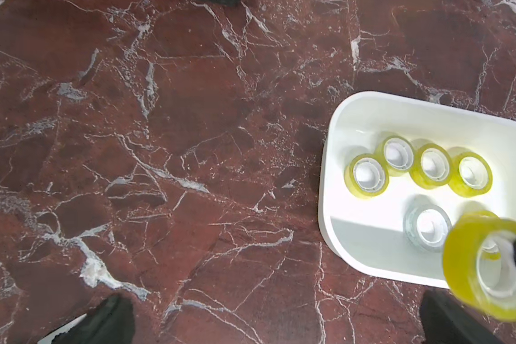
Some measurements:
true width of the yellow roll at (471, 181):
50 mm
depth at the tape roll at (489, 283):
160 mm
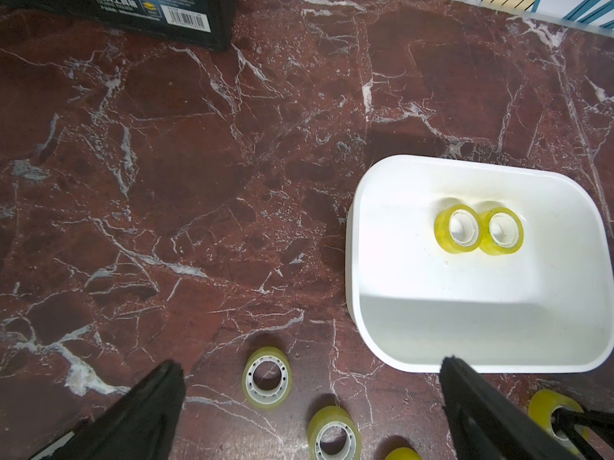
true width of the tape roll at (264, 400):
42 mm
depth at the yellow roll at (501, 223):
296 mm
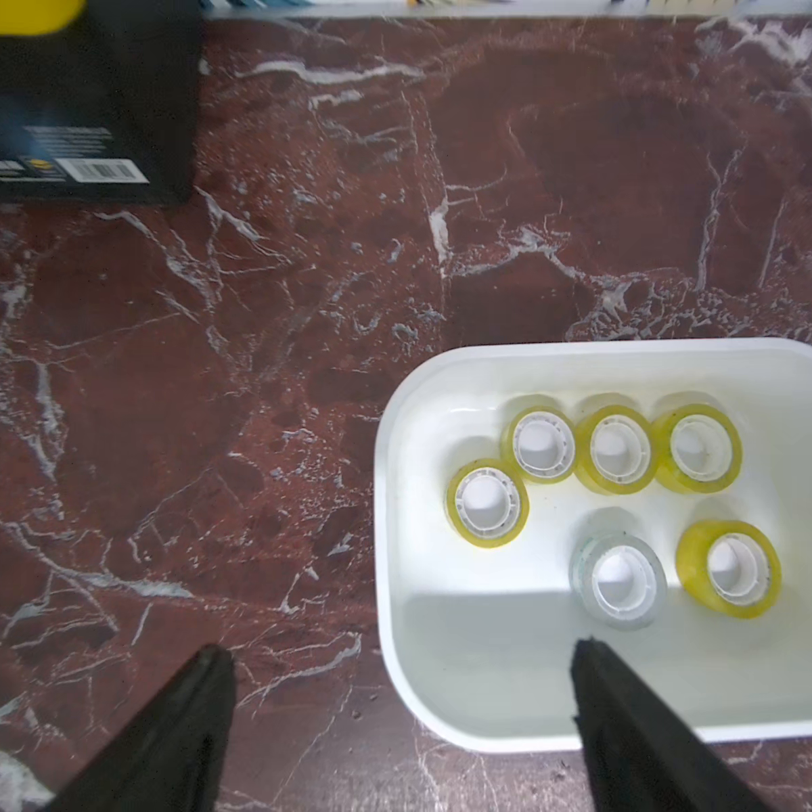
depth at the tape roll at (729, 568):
268 mm
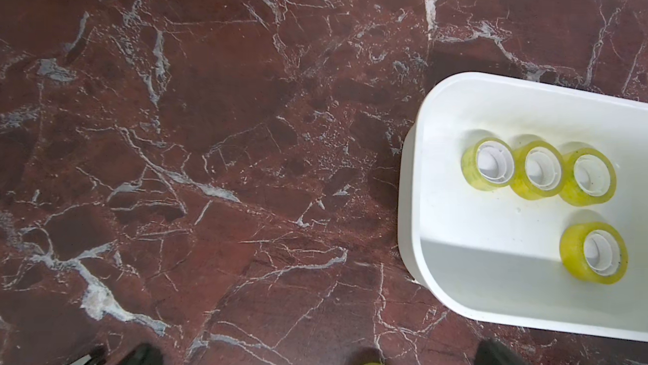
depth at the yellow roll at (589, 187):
296 mm
